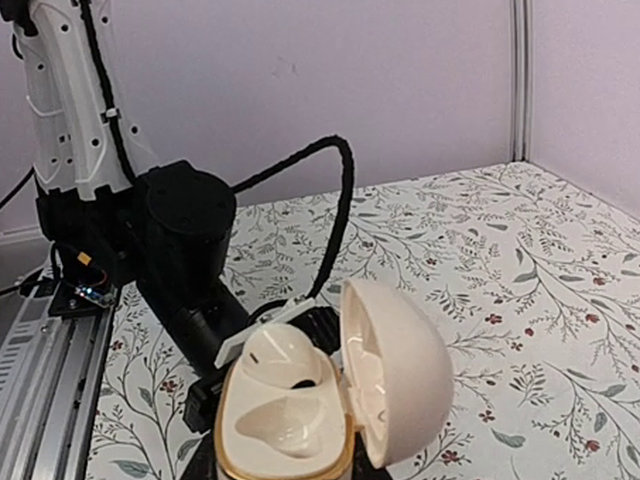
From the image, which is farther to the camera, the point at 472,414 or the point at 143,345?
the point at 143,345

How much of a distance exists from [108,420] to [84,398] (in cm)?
4.0

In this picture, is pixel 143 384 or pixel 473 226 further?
pixel 473 226

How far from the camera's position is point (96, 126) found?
12.57 inches

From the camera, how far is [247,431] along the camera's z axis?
0.074 m

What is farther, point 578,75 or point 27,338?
point 578,75

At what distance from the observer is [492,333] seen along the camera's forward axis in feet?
1.421

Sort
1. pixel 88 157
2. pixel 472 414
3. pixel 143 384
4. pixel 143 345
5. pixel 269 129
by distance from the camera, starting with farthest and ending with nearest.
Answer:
pixel 269 129 → pixel 143 345 → pixel 143 384 → pixel 472 414 → pixel 88 157

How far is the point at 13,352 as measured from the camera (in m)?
0.435

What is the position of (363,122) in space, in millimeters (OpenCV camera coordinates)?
(77, -202, 812)

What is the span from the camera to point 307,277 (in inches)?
21.87

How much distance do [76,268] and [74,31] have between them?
1.064ft

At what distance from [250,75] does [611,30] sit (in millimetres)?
576

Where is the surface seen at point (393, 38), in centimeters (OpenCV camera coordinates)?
(12.9, -33.8, 76.1)

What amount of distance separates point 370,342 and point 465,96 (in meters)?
0.844

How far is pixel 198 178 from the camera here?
30.2cm

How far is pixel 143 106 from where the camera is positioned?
711 millimetres

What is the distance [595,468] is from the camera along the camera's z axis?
0.282m

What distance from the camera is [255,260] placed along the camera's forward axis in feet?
1.963

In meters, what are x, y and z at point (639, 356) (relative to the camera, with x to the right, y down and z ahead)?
(0.295, 0.111, 0.372)

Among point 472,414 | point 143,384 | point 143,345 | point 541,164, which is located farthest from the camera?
point 541,164

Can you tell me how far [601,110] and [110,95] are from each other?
0.700m

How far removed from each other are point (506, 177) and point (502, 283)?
342 mm
